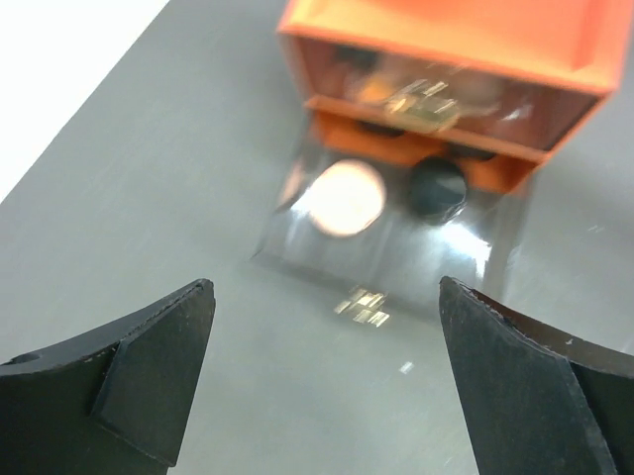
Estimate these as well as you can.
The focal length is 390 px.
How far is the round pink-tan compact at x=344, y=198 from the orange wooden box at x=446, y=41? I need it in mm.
143 millimetres
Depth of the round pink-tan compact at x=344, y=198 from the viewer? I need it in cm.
31.0 centimetres
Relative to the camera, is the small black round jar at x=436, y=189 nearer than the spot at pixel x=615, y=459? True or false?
false
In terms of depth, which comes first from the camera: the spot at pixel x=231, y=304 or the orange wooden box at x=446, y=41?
the orange wooden box at x=446, y=41
